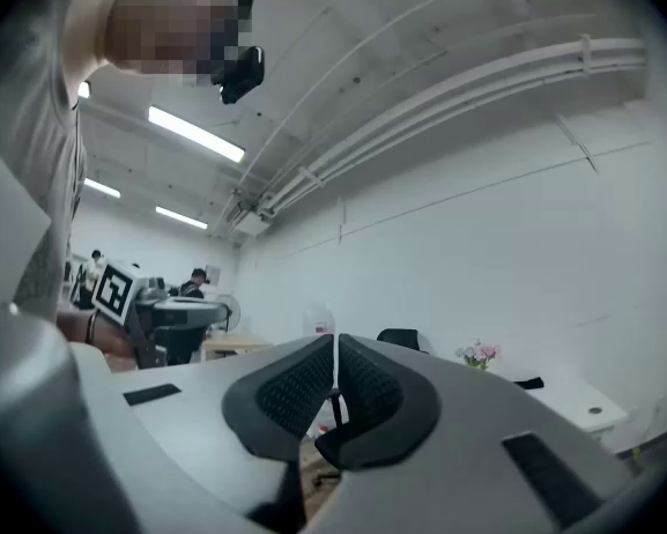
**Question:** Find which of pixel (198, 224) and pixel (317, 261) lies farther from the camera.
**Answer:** Pixel (198, 224).

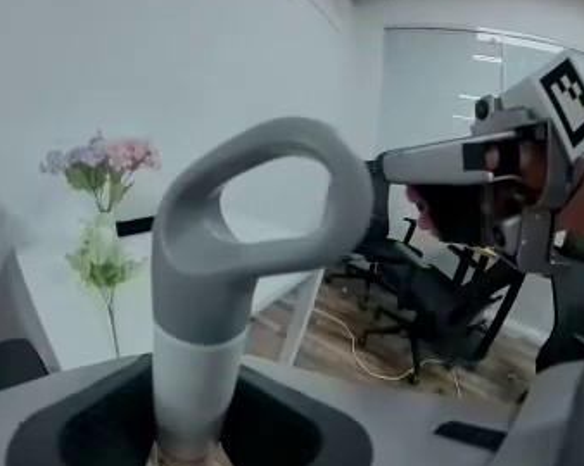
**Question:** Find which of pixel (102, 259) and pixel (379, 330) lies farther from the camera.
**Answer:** Pixel (379, 330).

